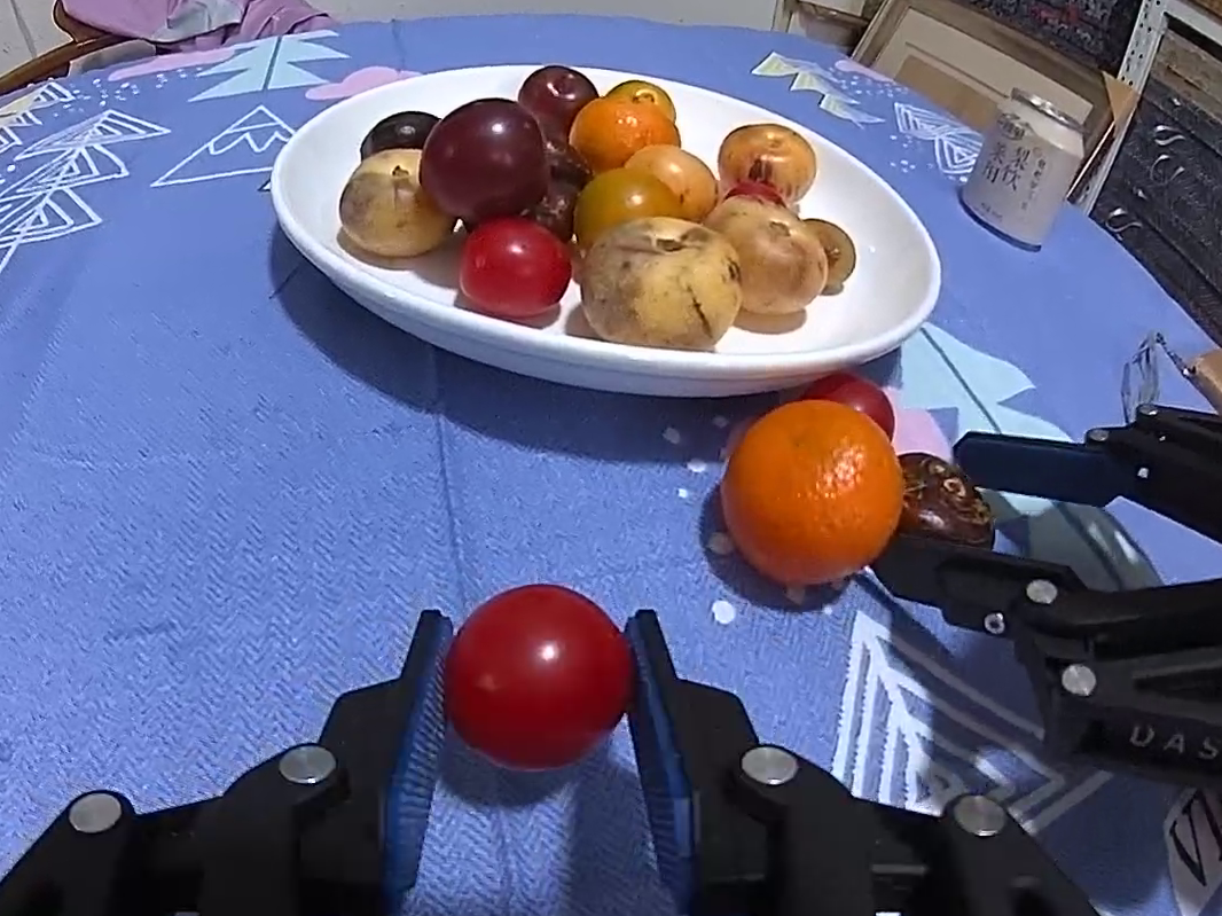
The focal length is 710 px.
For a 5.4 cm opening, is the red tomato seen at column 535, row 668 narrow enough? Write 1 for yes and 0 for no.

1

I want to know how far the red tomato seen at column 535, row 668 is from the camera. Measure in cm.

about 10.1 cm

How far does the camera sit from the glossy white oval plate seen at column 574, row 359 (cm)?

about 16.8 cm

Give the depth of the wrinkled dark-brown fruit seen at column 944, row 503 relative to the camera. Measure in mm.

about 165 mm

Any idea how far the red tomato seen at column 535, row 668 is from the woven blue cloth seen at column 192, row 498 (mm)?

about 116 mm

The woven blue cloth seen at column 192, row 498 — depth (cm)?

about 17.1 cm

